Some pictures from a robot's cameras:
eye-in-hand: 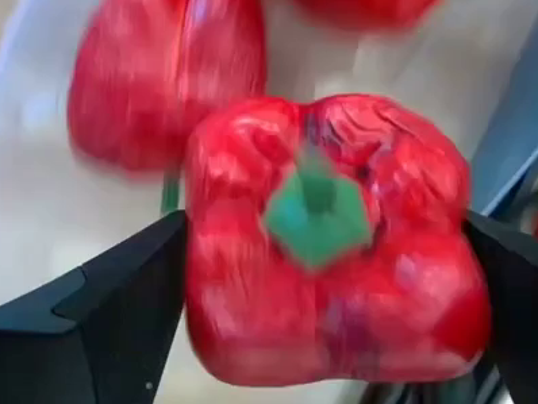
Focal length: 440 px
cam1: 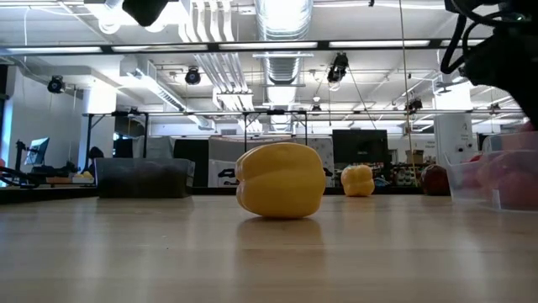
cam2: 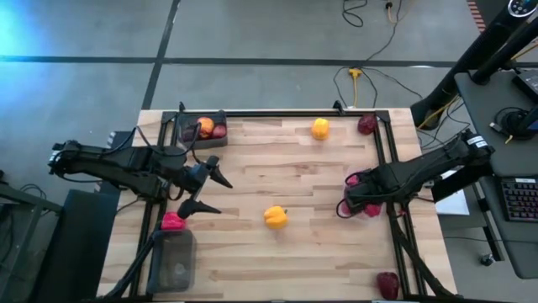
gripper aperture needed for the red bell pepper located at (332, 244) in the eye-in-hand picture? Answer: About 2.2 inches, judging by the image.
